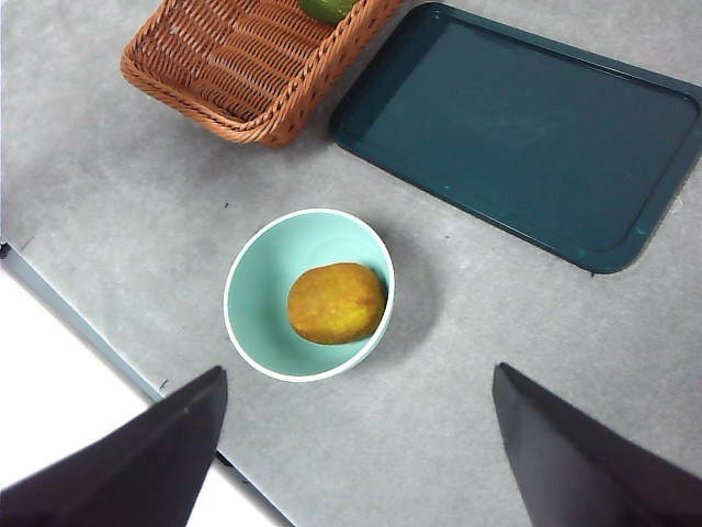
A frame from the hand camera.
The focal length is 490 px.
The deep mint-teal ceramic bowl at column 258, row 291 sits 35.3 centimeters from the camera.
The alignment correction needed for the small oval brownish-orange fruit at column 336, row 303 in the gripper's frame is 1.6 centimeters to the left and 7.3 centimeters down.
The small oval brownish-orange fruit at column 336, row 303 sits 33.0 centimeters from the camera.
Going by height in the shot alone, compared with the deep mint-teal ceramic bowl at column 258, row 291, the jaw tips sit lower.
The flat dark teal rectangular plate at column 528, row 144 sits 38.3 centimeters from the camera.
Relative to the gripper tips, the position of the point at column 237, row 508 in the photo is lower.
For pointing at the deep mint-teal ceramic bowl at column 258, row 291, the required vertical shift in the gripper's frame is down.
